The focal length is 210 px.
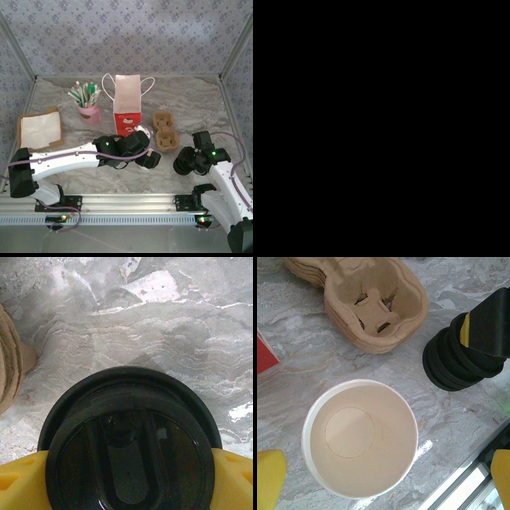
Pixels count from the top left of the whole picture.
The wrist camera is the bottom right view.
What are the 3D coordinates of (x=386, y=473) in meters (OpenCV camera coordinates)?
(0.003, 0.073, 0.167)

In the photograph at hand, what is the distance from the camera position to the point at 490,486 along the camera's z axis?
0.961 feet

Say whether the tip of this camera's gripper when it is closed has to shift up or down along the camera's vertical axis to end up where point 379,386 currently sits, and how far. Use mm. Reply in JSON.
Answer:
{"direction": "up", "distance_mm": 33}

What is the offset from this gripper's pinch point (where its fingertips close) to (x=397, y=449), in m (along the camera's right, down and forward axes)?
(0.010, 0.024, 0.089)

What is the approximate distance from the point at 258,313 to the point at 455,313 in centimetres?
28.7

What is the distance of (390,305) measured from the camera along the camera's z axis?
0.274 m

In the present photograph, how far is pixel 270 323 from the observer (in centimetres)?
26.1

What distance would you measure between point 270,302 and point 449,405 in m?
0.282

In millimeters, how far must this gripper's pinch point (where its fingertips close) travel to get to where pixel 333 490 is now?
72

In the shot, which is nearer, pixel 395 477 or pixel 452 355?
pixel 395 477

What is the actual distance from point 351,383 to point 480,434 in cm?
23.4

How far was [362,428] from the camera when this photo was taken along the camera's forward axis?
26.1 centimetres

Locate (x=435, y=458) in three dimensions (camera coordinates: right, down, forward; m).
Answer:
(0.071, 0.102, 0.280)

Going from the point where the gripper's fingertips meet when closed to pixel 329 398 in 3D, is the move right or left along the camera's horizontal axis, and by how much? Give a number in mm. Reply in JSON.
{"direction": "left", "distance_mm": 43}

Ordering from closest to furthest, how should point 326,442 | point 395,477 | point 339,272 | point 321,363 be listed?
point 395,477
point 339,272
point 326,442
point 321,363

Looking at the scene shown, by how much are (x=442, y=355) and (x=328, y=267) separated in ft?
0.556

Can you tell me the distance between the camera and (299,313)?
273mm

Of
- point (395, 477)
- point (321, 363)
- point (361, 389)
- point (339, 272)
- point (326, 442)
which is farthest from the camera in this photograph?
point (321, 363)

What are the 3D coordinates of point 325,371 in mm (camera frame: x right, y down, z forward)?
(-74, -15, 267)

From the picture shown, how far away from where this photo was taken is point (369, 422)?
0.861ft

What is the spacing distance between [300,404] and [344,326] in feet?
0.360

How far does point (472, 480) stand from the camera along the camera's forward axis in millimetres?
288

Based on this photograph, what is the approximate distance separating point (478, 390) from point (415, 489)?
174 mm

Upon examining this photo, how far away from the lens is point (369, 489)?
6.03 inches

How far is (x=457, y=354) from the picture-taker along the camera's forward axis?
24.5 cm

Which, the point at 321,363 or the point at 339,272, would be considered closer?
the point at 339,272

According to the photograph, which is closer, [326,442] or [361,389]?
[361,389]
